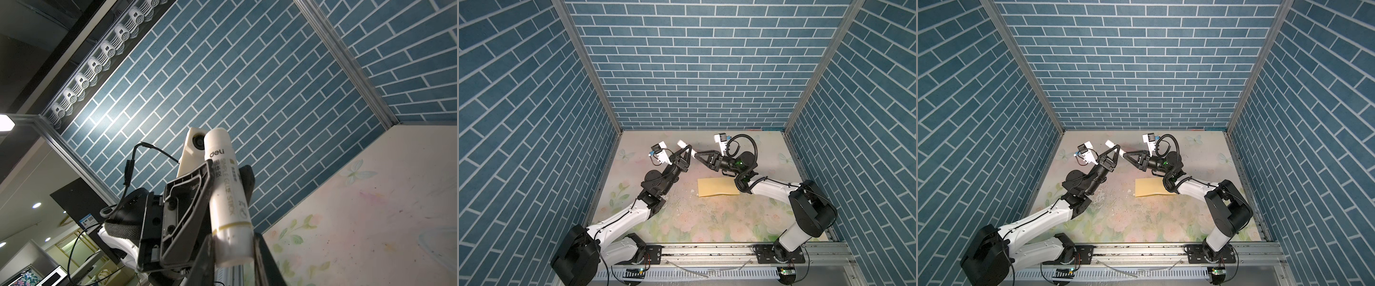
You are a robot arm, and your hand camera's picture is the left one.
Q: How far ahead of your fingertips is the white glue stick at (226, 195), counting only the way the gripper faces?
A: 1.8 cm
